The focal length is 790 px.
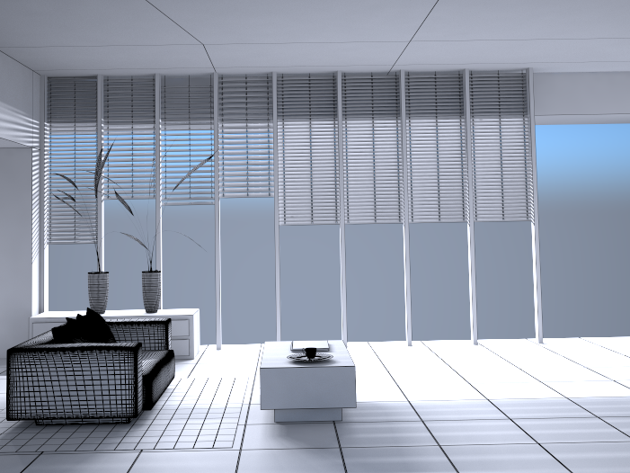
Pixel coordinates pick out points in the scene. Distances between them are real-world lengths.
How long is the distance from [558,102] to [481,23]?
278cm

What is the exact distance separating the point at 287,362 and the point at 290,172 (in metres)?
3.62

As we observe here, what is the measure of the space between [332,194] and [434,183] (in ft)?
3.82

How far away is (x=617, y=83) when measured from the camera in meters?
9.19

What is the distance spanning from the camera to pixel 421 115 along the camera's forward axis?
8.90 meters

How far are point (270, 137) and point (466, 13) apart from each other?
3.09 metres

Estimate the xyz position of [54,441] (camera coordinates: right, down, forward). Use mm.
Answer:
(-1658, 1300, 5118)

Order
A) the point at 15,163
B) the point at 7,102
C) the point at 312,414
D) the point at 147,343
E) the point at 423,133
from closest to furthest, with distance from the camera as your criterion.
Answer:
the point at 312,414 < the point at 147,343 < the point at 7,102 < the point at 15,163 < the point at 423,133

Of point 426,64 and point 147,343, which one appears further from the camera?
point 426,64

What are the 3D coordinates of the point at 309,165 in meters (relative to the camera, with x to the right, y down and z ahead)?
(-0.06, -0.80, 8.87)

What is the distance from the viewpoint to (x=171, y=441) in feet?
16.7

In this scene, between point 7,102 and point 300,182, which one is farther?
point 300,182

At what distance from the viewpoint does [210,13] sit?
623 centimetres

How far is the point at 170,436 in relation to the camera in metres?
5.21

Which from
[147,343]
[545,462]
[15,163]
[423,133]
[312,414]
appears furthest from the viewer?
[423,133]

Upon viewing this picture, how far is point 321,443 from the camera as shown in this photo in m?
5.02

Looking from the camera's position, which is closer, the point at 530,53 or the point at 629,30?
the point at 629,30

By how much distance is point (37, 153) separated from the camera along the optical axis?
8.53 metres

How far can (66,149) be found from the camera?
8758mm

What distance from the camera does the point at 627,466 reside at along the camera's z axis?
178 inches

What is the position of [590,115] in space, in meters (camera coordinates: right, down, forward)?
(3.22, -1.42, 9.27)

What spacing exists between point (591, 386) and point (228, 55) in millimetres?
4496

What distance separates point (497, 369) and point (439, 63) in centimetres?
326
